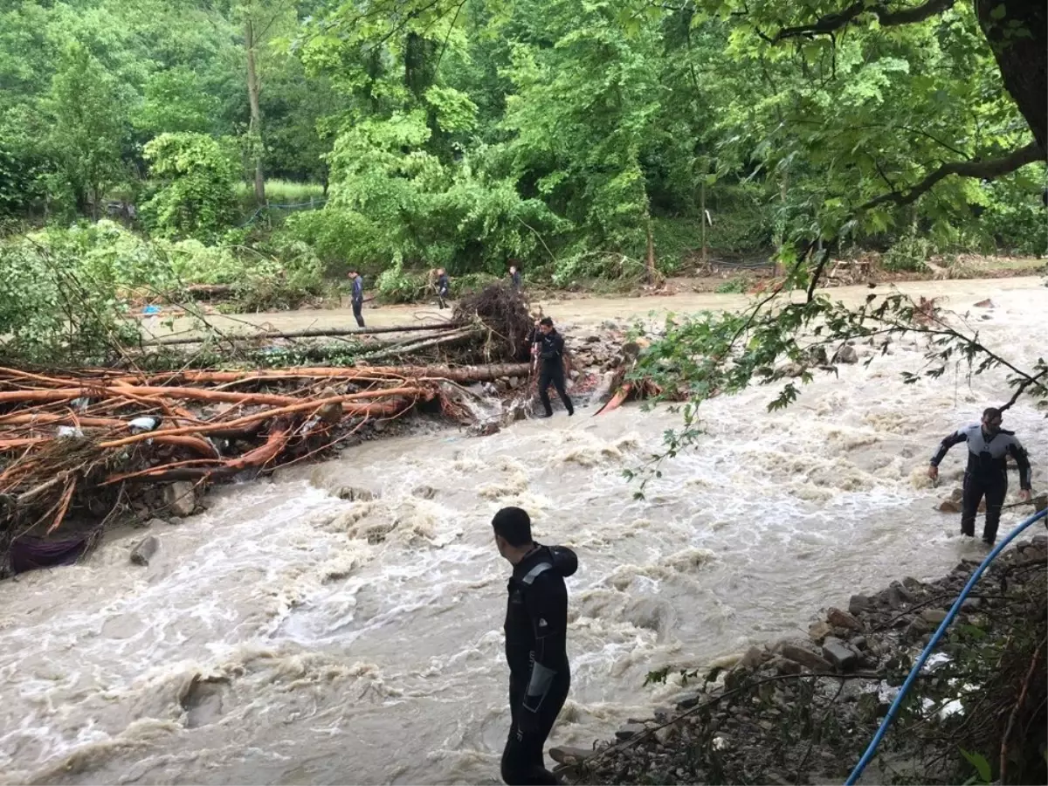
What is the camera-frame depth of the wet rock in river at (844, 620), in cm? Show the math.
Edges: (826, 617), (862, 624)
Real span across the line of sight ≈ 25.2 cm
Apparent span = √((862 − 826)² + (624 − 617)²) = 37 px
Focal length ≈ 790 px
Depth = focal length × real span ÷ apparent span = 790 × 25.2 ÷ 37 = 538.1 cm
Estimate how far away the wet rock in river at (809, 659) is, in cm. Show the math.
Edges: (782, 647), (831, 669)
Real span across the line of sight ≈ 32.8 cm
Apparent span = √((831 − 782)² + (669 − 647)²) = 54 px
Depth = focal length × real span ÷ apparent span = 790 × 32.8 ÷ 54 = 479.9 cm
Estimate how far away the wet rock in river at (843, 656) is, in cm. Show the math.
Edges: (823, 642), (856, 666)
Real span across the line of sight ≈ 24.1 cm
Apparent span = √((856 − 823)² + (666 − 642)²) = 41 px
Depth = focal length × real span ÷ apparent span = 790 × 24.1 ÷ 41 = 464.4 cm
